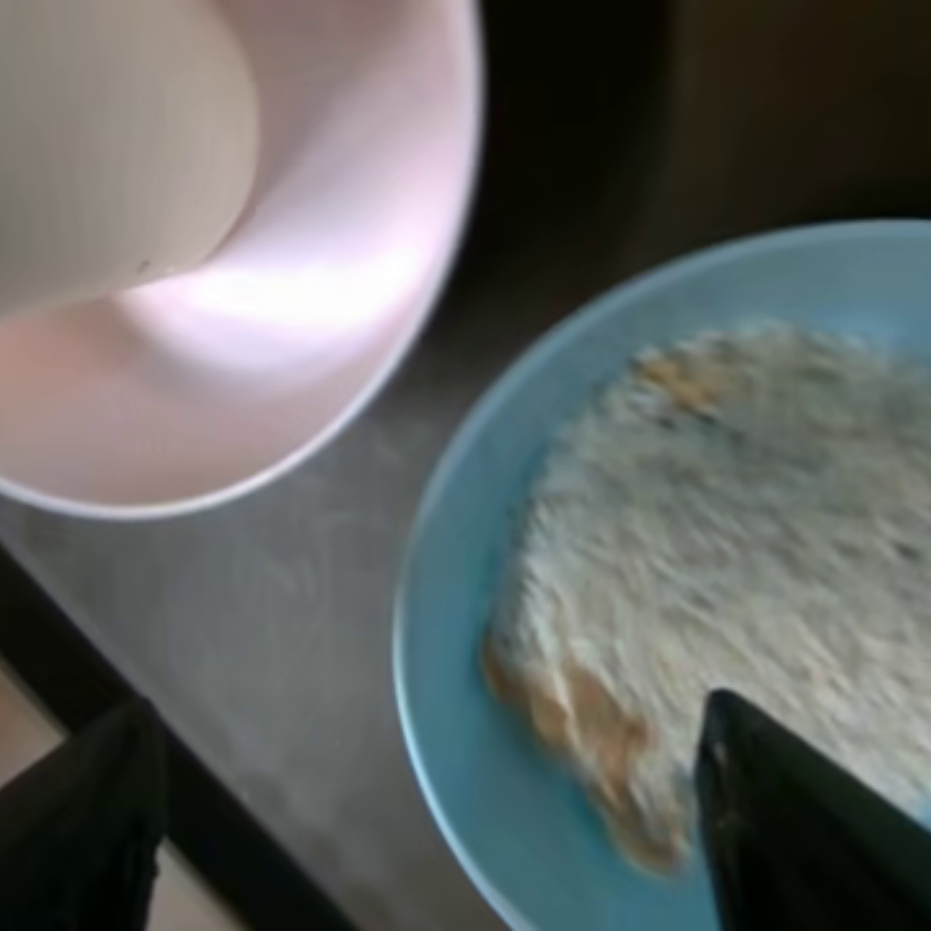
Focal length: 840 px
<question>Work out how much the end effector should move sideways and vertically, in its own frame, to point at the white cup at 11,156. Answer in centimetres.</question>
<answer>left: 4.5, then up: 6.3</answer>
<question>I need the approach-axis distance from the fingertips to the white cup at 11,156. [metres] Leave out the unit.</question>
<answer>0.027</answer>
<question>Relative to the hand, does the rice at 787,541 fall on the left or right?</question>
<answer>right</answer>
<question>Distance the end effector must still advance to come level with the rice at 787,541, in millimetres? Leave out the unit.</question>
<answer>63</answer>
